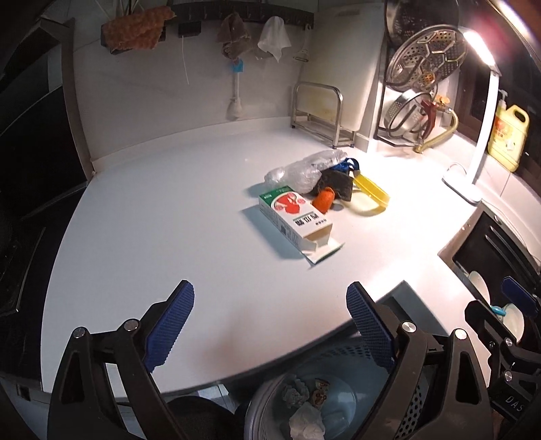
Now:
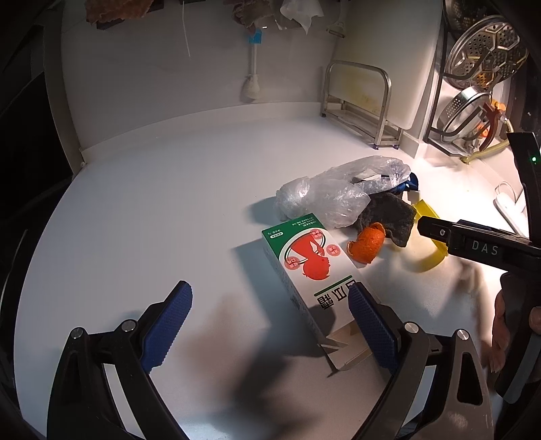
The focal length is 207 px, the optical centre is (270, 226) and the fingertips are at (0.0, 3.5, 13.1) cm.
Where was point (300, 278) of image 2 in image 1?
[284, 214]
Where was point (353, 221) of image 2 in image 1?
[312, 187]
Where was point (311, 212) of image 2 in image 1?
[286, 185]
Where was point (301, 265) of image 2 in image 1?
[283, 208]
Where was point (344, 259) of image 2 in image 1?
[308, 204]
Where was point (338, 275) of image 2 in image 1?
[305, 211]
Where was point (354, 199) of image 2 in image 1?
[311, 173]
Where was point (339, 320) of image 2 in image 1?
[309, 230]
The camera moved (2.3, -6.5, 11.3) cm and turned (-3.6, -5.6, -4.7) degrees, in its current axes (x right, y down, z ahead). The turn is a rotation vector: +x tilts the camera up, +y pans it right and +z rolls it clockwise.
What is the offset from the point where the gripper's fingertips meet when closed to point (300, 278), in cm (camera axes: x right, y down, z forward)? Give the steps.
Match in image 1: (284, 214)
Lens distortion: small
With the camera's turn undone = (284, 214) rotated by (3.6, 5.6, 4.7) degrees = (306, 203)
Shift in y = 203 − 278 = -75 px
Pixels from centre = 203 − 226 = -23 px
Depth = (focal length × move down − pixels from centre × move ahead) / shift = (207 × (-6.5) − (-23) × 11.3) / (-75) = (-1345.5 − (-259.9)) / (-75) = -1085.6 / (-75) = 14.5 cm
Right of the camera = (x − centre x) × depth / focal length = (300 − 270) × 14.5 / 207 = 2.1 cm
Down from the camera = (y − centre y) × depth / focal length = (278 − 226) × 14.5 / 207 = 3.6 cm
Offset = (right, down, depth) − fingertips = (2.1, 3.6, 14.5) − (0.0, 3.5, 13.1) = (2.1, 0.1, 1.4) cm
Would the fingertips close on that exact spot? maybe
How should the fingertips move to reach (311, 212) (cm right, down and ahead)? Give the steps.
Match in image 1: (286, 185)
Lens distortion: small
With the camera's turn undone = (286, 185) rotated by (3.6, 5.6, 4.7) degrees = (311, 173)
Shift in y = 173 − 212 = -39 px
Pixels from centre = 173 − 226 = -53 px
Depth = (focal length × move down − pixels from centre × move ahead) / shift = (207 × (-6.5) − (-53) × 11.3) / (-39) = (-1345.5 − (-598.9)) / (-39) = -746.6 / (-39) = 19.1 cm
Right of the camera = (x − centre x) × depth / focal length = (311 − 270) × 19.1 / 207 = 3.8 cm
Down from the camera = (y − centre y) × depth / focal length = (212 − 226) × 19.1 / 207 = -1.3 cm
Offset = (right, down, depth) − fingertips = (3.8, -1.3, 19.1) − (0.0, 3.5, 13.1) = (3.8, -4.8, 6.0) cm
Would the fingertips close on that exact spot? no
